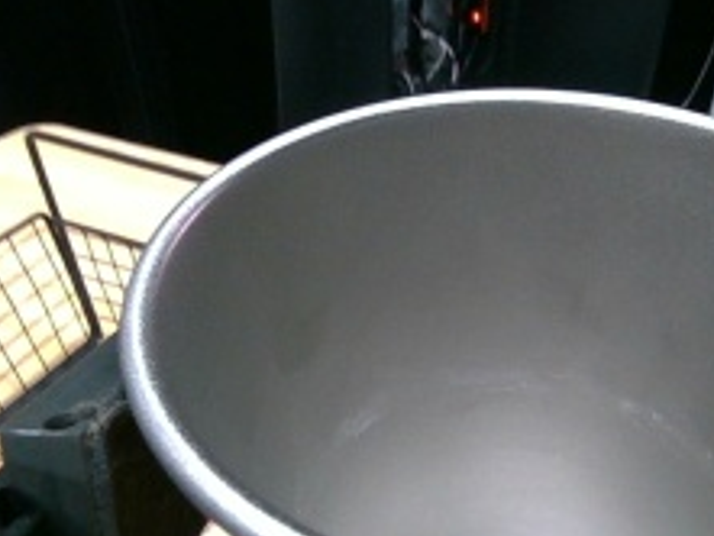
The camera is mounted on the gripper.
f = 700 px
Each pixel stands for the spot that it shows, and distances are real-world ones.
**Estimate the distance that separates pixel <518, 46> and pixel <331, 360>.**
About 1.94 m

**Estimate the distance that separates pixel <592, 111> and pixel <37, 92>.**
About 1.33 m

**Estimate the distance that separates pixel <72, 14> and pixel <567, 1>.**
About 1.06 m

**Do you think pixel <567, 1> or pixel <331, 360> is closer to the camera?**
Pixel <331, 360>

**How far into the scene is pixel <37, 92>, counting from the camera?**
About 1.28 m

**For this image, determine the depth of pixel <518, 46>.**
About 1.89 m

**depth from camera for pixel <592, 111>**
About 0.10 m

